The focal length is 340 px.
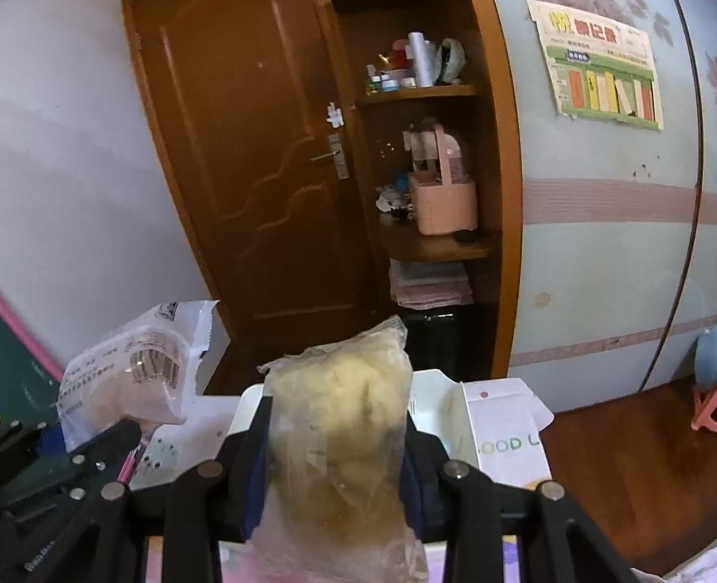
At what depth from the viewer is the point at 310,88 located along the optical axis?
1.134 meters

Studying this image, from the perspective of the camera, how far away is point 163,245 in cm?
126.5

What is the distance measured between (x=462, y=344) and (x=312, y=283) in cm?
76.0

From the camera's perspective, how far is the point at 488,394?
19.05 inches

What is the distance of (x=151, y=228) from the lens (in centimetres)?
119.2

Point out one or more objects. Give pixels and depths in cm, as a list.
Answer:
- white box (505,434): 41.3 cm
- pink basket (442,199): 87.3 cm
- white printed snack packet (134,374): 13.1 cm

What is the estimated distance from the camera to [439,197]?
870 mm

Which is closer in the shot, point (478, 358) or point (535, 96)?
point (535, 96)

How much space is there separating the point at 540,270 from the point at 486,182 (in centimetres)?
27.0

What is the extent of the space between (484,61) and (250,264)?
1323 mm

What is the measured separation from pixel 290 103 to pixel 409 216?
2.182 ft

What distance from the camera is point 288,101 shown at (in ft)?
3.811

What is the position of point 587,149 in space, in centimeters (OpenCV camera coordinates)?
(56.4, -35.7, 61.9)

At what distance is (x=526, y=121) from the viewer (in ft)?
2.006

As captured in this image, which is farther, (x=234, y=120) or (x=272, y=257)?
(x=272, y=257)

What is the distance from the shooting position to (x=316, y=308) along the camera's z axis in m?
1.650

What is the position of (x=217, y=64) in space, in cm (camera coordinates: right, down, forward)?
(-55.7, -96.6, 106.4)

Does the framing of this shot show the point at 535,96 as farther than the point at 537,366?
No
